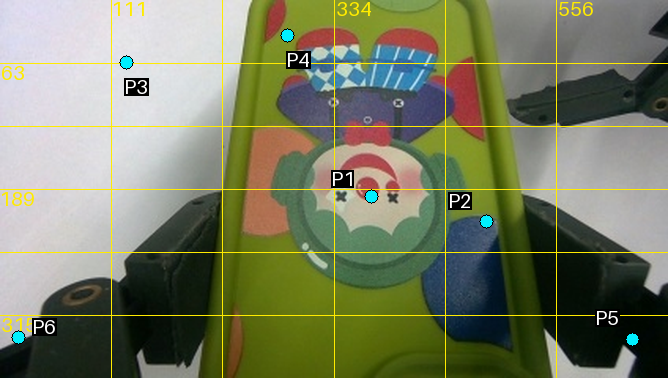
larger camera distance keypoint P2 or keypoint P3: keypoint P3
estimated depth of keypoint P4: 3.5 inches
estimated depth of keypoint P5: 2.1 inches
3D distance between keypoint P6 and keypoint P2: 7.1 inches
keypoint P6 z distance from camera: 5.4 inches
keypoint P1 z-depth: 2.9 inches
